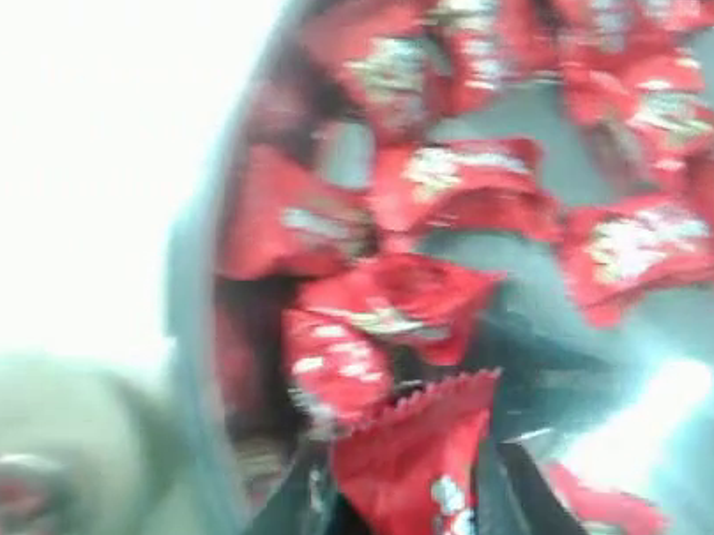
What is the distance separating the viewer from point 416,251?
0.658 ft

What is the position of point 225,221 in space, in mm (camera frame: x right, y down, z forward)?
(-28, -10, 186)

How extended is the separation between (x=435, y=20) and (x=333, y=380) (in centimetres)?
8.3

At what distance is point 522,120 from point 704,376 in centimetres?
7.6

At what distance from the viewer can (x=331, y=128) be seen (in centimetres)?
19.4

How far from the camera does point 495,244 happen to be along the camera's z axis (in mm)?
206

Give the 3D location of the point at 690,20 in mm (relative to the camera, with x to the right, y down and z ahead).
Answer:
(76, -57, 196)

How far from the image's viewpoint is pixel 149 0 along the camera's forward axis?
0.217 meters

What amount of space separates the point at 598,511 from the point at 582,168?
0.082m

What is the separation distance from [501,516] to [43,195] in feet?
0.569

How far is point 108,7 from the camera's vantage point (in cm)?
21.8

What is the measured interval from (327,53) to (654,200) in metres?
0.079

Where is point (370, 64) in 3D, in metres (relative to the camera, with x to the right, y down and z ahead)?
(0.003, -0.044, 0.190)

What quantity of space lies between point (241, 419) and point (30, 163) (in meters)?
0.086

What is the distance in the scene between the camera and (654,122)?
188mm

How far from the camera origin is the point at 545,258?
20.8cm

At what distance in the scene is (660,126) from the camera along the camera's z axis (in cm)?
18.8

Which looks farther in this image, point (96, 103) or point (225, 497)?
point (96, 103)

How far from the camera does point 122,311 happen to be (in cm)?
22.5
